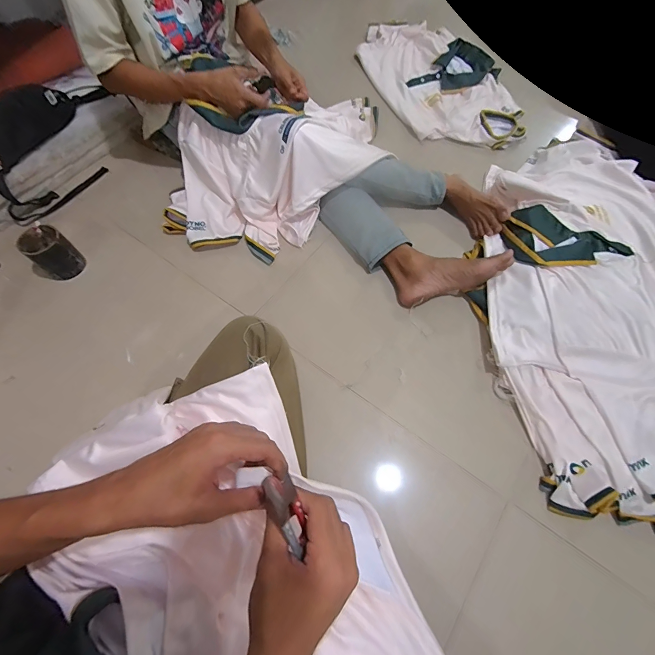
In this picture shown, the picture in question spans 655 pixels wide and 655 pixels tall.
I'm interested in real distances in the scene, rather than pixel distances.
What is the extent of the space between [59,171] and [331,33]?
179.1 centimetres

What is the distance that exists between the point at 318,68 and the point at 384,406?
2.210m

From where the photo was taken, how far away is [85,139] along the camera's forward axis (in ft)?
3.018

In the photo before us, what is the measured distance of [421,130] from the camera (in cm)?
103.5

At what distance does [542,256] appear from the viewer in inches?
27.78

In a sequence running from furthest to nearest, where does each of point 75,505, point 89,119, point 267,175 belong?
point 89,119, point 267,175, point 75,505

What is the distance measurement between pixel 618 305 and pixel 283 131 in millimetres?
785

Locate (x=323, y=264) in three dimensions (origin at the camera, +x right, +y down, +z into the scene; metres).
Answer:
(-0.010, -0.152, 0.803)

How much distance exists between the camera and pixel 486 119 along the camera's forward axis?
1.006m

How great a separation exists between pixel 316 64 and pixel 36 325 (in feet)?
6.923

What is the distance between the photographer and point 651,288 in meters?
0.699

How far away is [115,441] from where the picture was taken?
1.329 ft

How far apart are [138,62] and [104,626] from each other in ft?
3.307

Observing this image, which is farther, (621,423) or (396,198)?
(396,198)

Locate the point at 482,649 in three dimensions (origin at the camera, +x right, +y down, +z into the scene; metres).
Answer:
(0.253, 0.525, 0.544)

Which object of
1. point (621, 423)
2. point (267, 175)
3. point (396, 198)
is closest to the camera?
point (621, 423)

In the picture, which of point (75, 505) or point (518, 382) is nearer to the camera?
point (75, 505)

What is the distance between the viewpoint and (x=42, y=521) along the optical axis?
25.3 cm

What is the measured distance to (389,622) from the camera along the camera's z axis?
441mm

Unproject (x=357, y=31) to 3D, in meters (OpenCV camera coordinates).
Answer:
(0.174, -1.728, 1.947)

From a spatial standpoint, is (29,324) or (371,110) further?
(371,110)

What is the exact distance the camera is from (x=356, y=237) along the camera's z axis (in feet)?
2.475

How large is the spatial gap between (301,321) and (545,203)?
2.083 feet
